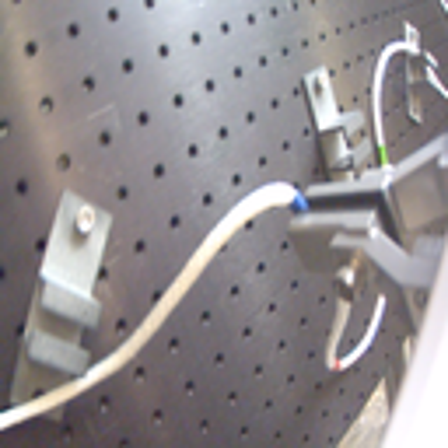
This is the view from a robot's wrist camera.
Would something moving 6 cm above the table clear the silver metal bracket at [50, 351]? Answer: yes
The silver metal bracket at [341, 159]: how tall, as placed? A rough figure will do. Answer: 3 cm
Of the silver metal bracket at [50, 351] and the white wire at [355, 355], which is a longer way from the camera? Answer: the white wire
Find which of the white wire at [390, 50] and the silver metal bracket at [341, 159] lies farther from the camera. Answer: the white wire
